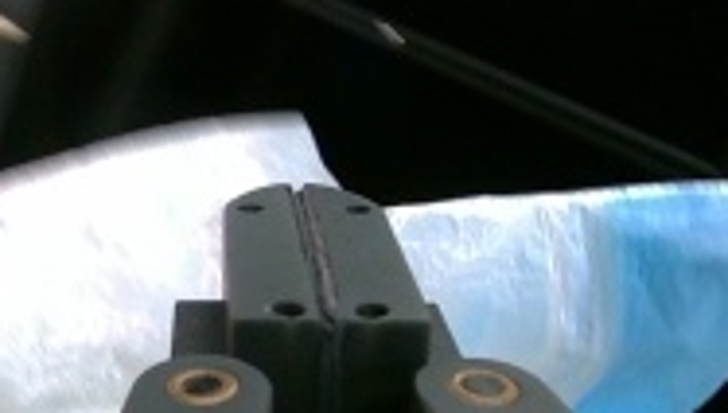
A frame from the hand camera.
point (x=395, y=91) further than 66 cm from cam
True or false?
True.
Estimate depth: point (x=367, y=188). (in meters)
About 1.513 m.
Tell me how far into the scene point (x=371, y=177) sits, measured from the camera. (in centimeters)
About 151.3 cm.
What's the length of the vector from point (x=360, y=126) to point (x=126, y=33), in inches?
About 22.6 in.
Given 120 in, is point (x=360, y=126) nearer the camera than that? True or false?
True.
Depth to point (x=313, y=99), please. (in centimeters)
About 158.6 cm.
